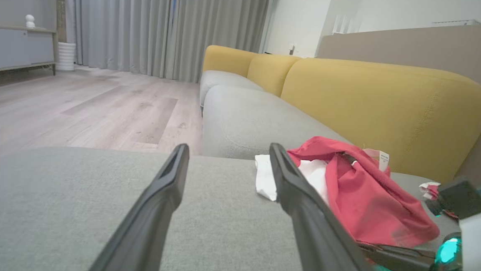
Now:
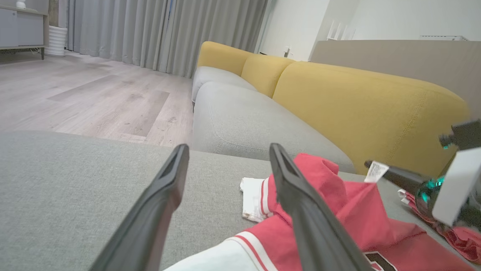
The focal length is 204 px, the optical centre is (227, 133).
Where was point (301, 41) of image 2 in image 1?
[306, 37]
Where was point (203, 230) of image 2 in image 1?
[223, 238]
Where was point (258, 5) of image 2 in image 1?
[259, 5]
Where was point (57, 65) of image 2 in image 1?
[68, 79]
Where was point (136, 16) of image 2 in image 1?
[141, 26]
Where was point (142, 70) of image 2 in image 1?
[150, 79]
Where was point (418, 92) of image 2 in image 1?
[433, 81]
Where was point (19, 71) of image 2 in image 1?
[33, 88]
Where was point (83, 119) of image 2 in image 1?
[97, 131]
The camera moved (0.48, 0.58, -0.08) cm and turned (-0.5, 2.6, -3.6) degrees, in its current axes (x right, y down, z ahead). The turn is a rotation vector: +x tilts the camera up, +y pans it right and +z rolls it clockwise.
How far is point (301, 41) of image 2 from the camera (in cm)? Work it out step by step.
Same point in image 1: (306, 37)
Lens distortion: small
Corrected for the turn = (306, 37) rotated by (0.5, -2.6, 3.6) degrees = (302, 41)
Shift in x = 302 − 301 = 1 px, too small to triangulate
Depth by eye ≈ 200.6 cm
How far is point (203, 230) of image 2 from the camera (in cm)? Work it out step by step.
Same point in image 1: (223, 238)
Lens distortion: small
Corrected for the turn = (223, 238) rotated by (0.5, -2.6, 3.6) degrees = (207, 235)
Shift in y = 235 − 230 = 5 px, too small to triangulate
Depth by eye ≈ 23.4 cm
